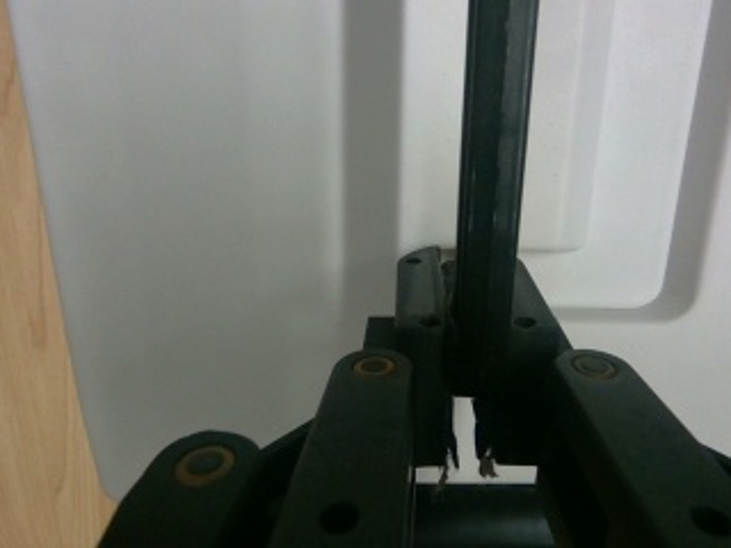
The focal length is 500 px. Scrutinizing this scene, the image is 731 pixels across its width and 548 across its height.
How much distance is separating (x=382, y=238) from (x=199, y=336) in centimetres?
7.5

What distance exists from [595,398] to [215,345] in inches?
5.77

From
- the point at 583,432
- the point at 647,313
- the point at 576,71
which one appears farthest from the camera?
the point at 647,313

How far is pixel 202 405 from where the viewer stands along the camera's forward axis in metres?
0.19

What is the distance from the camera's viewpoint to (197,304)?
0.591 ft

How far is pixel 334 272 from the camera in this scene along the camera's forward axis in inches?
6.83

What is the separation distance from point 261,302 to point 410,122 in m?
0.08

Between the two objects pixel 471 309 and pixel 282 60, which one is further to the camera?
pixel 282 60

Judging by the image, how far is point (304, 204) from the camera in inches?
6.59

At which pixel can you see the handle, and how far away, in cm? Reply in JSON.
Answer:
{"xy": [492, 172], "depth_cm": 7.1}

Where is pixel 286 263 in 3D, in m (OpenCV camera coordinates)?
(-0.027, -0.004, 0.174)

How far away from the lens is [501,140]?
0.07 m

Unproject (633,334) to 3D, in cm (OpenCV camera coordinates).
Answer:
(9.8, 2.2, 17.2)

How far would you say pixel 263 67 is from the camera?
15.0cm

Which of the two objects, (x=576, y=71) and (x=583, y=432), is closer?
(x=583, y=432)

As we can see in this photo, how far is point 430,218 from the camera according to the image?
0.17 m

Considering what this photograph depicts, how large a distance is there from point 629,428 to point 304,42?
0.13m

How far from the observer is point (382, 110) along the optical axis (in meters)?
0.15
